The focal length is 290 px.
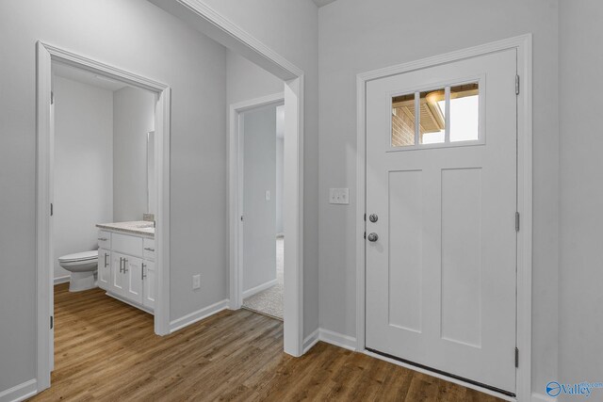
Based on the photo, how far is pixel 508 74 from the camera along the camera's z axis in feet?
5.41

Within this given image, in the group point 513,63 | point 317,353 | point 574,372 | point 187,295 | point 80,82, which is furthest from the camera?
point 80,82

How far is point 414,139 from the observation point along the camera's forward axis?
194 cm

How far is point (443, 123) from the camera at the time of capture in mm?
1852

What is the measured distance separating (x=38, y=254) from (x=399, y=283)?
2.31 meters

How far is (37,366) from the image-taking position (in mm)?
1709

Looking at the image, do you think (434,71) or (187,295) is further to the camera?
(187,295)

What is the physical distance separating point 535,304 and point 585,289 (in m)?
0.60

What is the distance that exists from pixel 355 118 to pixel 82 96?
160 inches

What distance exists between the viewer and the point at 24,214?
5.52 ft

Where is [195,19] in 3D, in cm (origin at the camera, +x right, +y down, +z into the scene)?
(-52, -89, 139)

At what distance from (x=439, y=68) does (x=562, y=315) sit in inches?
61.6

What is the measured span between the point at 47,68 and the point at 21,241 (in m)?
1.07

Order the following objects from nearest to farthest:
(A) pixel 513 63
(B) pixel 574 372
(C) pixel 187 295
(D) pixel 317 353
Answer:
(B) pixel 574 372, (A) pixel 513 63, (D) pixel 317 353, (C) pixel 187 295

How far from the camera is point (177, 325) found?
8.31 feet

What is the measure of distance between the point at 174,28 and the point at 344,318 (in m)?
2.87

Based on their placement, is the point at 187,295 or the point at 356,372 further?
the point at 187,295

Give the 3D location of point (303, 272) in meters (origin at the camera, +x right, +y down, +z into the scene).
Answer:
(0.02, 0.54, 2.17)

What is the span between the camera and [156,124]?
2434mm

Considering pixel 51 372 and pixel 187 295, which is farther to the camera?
pixel 187 295

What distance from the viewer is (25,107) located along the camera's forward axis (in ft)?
5.53

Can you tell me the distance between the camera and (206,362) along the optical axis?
2037mm

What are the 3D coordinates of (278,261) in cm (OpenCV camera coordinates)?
(-43, 111, 527)
